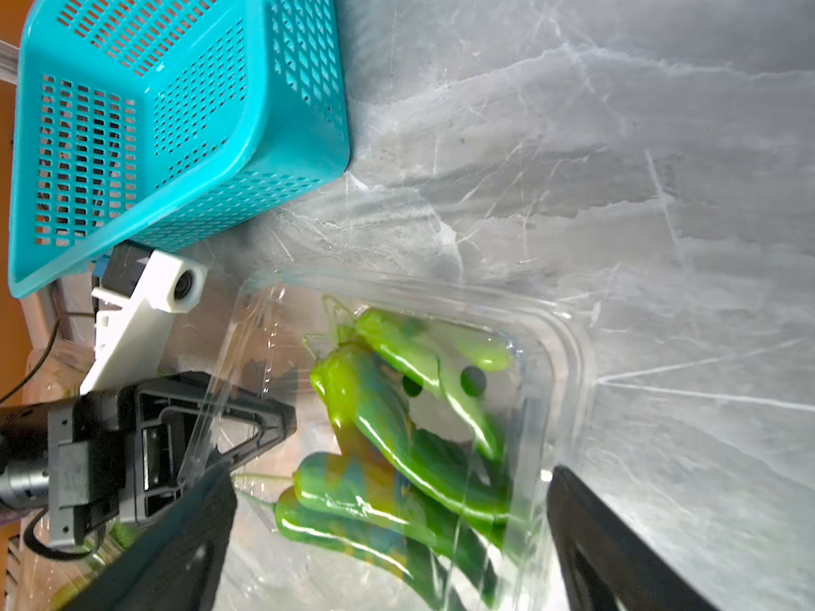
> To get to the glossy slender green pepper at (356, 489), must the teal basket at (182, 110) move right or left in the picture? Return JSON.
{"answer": "right"}
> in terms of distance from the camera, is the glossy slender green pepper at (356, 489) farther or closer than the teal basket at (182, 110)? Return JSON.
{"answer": "closer"}
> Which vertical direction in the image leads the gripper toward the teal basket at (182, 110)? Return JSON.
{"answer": "up"}
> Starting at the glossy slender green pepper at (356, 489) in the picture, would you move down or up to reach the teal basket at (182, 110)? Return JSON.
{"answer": "up"}
